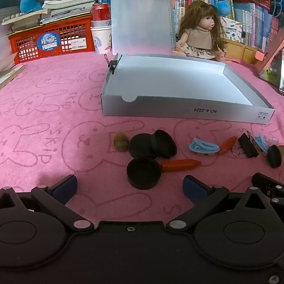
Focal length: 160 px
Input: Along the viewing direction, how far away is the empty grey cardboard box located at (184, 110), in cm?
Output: 22.1 cm
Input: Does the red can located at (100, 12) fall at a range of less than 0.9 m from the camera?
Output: yep
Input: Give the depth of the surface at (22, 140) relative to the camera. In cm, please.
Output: 18.3 cm
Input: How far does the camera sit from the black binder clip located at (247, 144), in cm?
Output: 18.8 cm
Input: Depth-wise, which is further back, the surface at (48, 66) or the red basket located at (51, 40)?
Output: the red basket located at (51, 40)
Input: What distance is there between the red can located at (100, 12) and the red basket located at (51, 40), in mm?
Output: 239 mm
